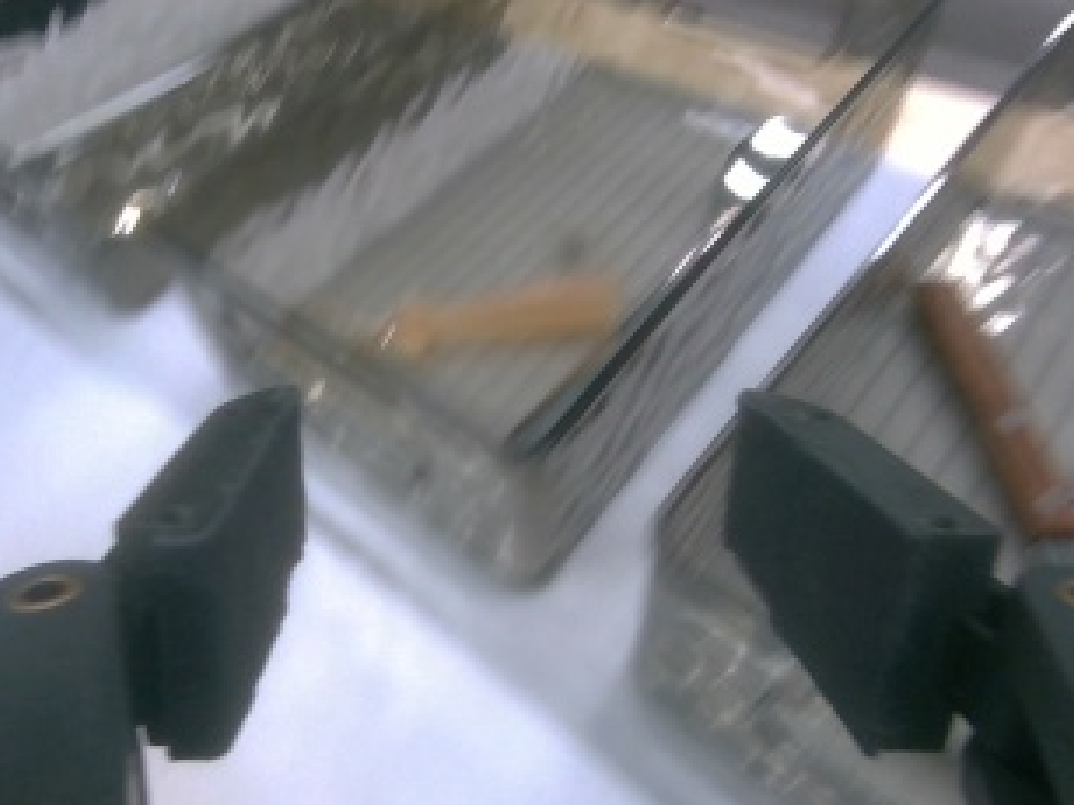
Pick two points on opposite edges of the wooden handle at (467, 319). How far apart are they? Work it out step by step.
Actual size ≈ 8.7 cm
Edges: (381, 329), (618, 302)
Size in pixels = √((618 − 381)² + (329 − 302)²) = 239 px
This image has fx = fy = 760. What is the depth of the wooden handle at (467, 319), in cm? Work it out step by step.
Depth = focal length × actual size / size in pixels = 760 × 8.7 / 239 = 27.7 cm
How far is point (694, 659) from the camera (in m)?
0.17
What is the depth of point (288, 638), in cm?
22.8
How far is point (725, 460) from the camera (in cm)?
16.9
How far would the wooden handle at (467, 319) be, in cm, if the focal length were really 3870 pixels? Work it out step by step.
Depth = focal length × actual size / size in pixels = 3870 × 8.7 / 239 = 140.9 cm
